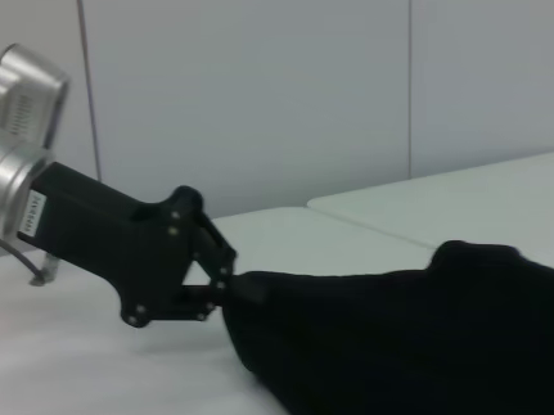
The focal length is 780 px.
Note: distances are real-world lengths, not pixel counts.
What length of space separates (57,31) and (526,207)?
50.5cm

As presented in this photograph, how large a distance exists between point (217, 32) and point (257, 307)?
0.456 meters

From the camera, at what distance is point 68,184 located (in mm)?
446

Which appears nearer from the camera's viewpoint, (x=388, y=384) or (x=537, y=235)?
(x=388, y=384)

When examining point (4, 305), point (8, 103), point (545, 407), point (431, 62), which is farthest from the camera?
point (431, 62)

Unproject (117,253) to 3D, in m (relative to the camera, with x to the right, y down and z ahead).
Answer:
(-0.089, 0.026, 0.436)

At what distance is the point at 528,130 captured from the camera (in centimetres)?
107.4

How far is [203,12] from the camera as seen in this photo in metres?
0.829

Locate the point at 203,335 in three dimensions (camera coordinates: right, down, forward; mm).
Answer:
(-49, 86, 520)

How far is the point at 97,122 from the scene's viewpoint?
80.6 centimetres

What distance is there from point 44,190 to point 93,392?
0.118m

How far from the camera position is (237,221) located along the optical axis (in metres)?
0.818

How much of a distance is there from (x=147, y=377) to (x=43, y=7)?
0.440 meters

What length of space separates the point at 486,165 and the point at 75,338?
2.258 ft

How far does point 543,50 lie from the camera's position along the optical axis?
3.448 ft

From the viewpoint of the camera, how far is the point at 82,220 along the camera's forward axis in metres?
0.436

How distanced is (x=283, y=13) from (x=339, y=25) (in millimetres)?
75

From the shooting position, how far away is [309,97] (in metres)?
0.910

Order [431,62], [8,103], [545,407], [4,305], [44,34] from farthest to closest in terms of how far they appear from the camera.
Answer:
1. [431,62]
2. [44,34]
3. [4,305]
4. [8,103]
5. [545,407]

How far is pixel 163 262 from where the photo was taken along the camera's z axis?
0.436 meters

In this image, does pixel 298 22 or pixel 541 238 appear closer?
pixel 541 238

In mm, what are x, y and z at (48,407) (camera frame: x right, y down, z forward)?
(-125, 110, 432)
